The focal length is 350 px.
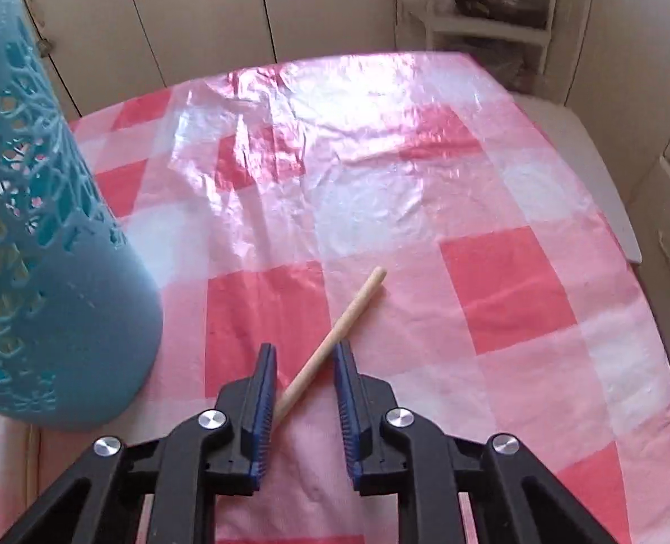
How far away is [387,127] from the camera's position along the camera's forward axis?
0.676ft

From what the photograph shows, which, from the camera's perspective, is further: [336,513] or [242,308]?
[242,308]

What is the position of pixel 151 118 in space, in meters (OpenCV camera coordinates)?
(-0.152, -0.131, 0.240)

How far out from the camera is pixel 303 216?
0.169 meters

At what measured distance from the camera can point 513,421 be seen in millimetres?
109

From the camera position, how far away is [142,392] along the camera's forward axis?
0.124 meters

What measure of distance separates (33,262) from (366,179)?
0.157 metres

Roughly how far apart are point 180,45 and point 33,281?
1062 mm

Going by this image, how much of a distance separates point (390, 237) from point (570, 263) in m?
0.094

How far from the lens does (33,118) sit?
0.182 feet

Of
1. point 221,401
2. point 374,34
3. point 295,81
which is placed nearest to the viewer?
point 221,401

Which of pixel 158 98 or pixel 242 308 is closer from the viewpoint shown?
pixel 242 308

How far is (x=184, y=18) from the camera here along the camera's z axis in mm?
714

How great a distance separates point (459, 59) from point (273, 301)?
0.278 metres

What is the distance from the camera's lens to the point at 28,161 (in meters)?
0.056

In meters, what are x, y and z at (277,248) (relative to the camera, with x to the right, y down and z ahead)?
(-0.027, -0.011, 0.160)

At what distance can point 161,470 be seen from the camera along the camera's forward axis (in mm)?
57

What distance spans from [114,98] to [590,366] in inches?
51.61

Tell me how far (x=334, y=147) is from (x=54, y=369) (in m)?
0.181

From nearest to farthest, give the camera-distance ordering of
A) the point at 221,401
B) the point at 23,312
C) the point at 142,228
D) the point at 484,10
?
1. the point at 23,312
2. the point at 221,401
3. the point at 142,228
4. the point at 484,10

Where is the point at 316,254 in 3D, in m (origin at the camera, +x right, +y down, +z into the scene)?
(-0.008, -0.008, 0.156)

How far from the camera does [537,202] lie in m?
0.165

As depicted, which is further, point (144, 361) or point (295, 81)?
point (295, 81)
